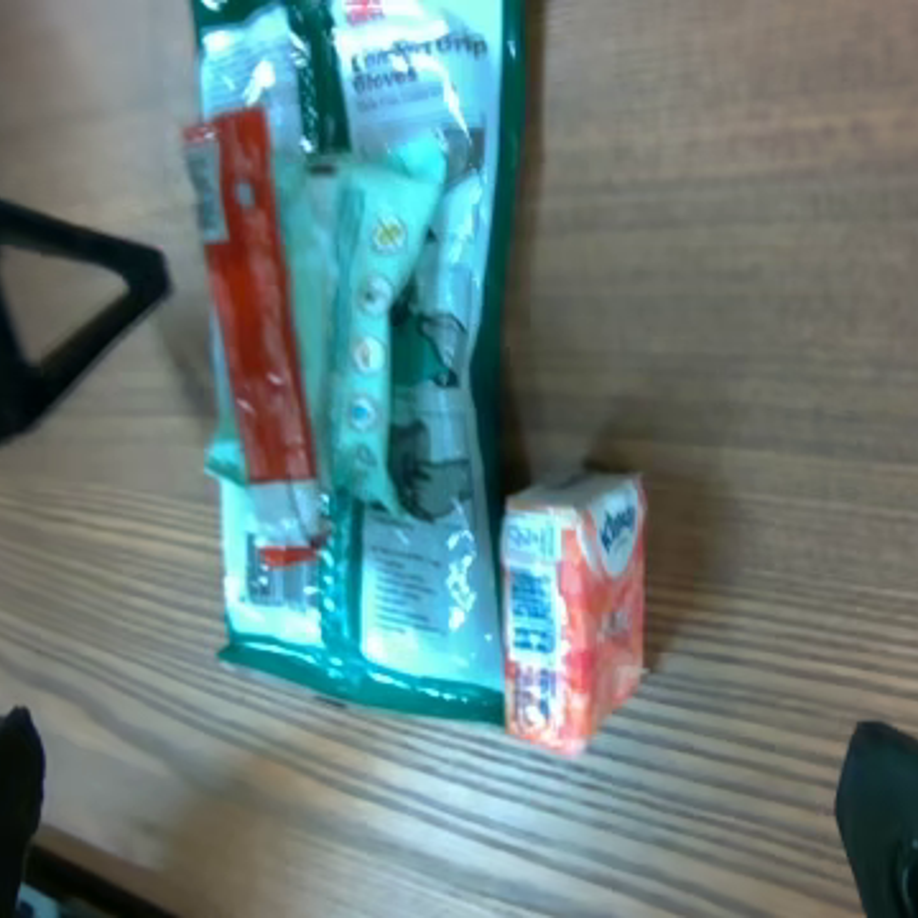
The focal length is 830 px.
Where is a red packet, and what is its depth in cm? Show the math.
Position in the image: (230, 151)
Edge pixels: (223, 115), (288, 562)
Size in the image = √((288 − 223)² + (562 − 115)²) = 452 px
Actual size ≈ 15.0 cm
Distance from the camera = focal length × actual size / size in the image = 830 × 15.0 / 452 = 27.5 cm
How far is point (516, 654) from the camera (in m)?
0.24
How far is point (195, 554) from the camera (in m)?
0.38
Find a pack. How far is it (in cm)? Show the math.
Position in the image: (378, 80)
Edge pixels: (215, 352), (498, 361)
Size in the image = √((498 − 215)² + (361 − 352)²) = 283 px
Actual size ≈ 9.5 cm
Distance from the camera = focal length × actual size / size in the image = 830 × 9.5 / 283 = 27.9 cm
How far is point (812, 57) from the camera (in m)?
0.22
